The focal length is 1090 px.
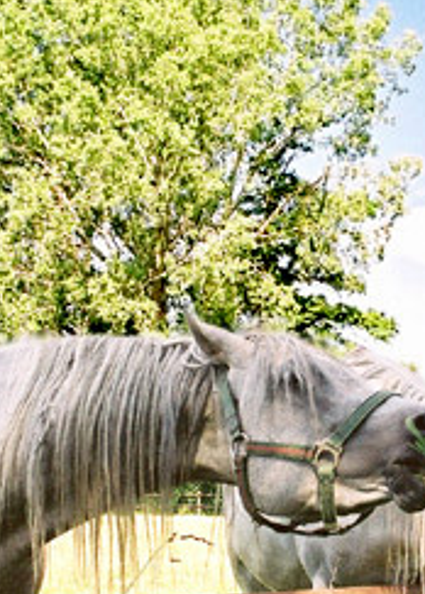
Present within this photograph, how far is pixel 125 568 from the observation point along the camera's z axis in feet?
11.0

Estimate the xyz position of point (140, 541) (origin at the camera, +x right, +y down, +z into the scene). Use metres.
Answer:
(-0.23, 0.77, 3.39)

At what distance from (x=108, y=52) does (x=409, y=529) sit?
860 inches

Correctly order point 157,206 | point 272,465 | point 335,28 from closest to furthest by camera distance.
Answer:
point 272,465 → point 157,206 → point 335,28

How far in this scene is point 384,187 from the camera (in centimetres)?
2719

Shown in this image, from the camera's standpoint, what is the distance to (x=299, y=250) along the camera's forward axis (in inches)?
1013

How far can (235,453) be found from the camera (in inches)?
126

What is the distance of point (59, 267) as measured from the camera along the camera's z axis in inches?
937

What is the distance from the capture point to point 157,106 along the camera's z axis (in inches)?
975

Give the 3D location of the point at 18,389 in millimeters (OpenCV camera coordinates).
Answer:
(-588, 283, 3335)

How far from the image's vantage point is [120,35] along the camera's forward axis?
25.3 metres

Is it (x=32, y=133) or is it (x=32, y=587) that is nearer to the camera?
(x=32, y=587)

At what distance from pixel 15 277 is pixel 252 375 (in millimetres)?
20710

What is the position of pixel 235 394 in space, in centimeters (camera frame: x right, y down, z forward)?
(7, 29, 327)

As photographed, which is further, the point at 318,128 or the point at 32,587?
the point at 318,128

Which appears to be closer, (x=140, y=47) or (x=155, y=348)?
(x=155, y=348)

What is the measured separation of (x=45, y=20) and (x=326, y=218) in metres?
7.81

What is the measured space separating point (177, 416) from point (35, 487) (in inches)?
18.4

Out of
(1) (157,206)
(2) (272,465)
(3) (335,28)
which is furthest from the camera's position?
(3) (335,28)

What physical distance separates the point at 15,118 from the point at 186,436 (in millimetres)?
22470

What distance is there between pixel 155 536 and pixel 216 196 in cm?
2134

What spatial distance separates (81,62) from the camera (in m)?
25.4

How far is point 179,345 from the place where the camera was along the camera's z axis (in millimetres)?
3452
